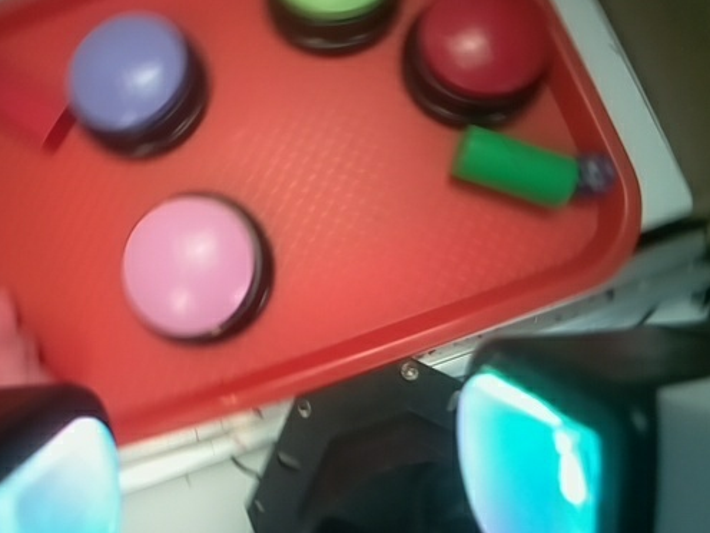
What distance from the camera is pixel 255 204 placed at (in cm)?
28.0

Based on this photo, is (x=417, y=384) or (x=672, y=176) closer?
(x=417, y=384)

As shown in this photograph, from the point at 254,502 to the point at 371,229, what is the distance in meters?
0.163

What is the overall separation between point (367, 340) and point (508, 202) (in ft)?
0.386

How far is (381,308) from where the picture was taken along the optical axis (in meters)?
0.279

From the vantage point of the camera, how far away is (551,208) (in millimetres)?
292

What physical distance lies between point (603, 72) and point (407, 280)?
18.7 centimetres

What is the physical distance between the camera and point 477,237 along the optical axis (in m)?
0.287

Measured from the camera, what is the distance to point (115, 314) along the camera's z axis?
26.9 cm

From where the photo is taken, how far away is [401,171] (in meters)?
0.289

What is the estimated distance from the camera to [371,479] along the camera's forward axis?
208mm

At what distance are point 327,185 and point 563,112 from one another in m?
0.151

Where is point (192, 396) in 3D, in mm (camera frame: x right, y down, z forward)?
(-92, 75, 264)

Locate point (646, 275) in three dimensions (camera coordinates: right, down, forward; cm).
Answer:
(16.6, 0.5, 28.2)

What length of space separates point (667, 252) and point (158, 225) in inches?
11.39

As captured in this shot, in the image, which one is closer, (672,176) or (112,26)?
(112,26)

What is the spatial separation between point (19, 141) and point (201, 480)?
24.6 cm

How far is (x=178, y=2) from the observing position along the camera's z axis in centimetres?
29.3

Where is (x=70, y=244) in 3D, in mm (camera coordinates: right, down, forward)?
(-176, -13, 271)

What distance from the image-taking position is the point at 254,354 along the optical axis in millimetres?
271
